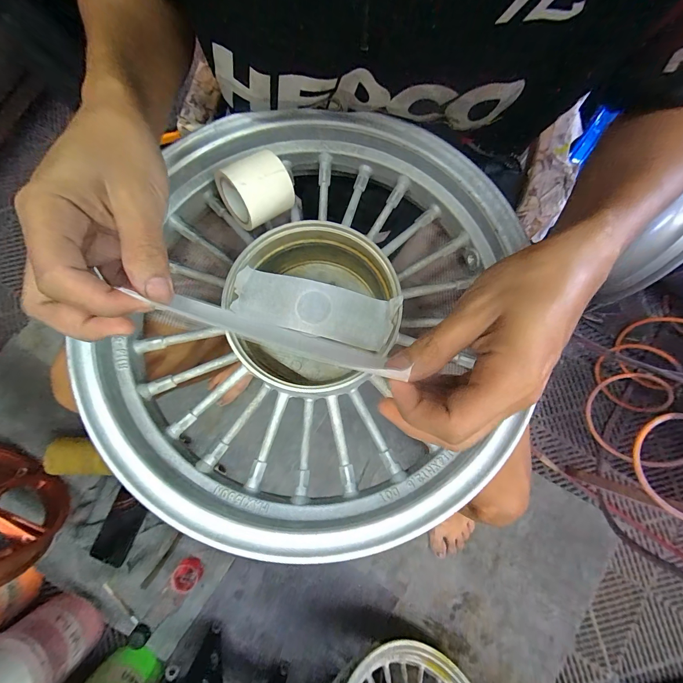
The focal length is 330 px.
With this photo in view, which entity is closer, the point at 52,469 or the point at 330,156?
the point at 330,156

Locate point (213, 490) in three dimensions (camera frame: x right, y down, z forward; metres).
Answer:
(-0.100, 0.116, 0.254)

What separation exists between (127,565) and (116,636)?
0.17 metres

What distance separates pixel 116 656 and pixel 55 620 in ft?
0.49

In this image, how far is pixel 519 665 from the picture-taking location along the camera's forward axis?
70.0 centimetres

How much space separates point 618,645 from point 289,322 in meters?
1.02

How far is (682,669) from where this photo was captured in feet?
2.27

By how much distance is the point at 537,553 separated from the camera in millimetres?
729

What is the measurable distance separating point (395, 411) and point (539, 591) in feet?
2.73

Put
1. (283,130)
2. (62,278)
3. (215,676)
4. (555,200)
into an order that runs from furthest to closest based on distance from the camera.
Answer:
(215,676)
(555,200)
(283,130)
(62,278)

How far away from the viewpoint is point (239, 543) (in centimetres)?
22.9

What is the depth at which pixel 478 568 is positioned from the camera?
2.405 ft

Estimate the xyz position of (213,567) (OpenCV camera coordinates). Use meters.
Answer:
(-0.284, 0.504, 0.728)

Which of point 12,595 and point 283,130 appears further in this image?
point 12,595

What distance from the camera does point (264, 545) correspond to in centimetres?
23.2

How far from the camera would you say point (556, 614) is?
28.33 inches

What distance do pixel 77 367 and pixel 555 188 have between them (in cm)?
49.6

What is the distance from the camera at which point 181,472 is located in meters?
0.26

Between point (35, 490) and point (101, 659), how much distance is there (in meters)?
0.38

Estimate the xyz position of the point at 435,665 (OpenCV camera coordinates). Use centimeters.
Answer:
(18.9, 65.4, 66.0)

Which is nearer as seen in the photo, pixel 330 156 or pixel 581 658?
pixel 330 156

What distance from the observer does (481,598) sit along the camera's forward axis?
2.360 feet

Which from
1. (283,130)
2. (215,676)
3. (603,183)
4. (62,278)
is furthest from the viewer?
(215,676)
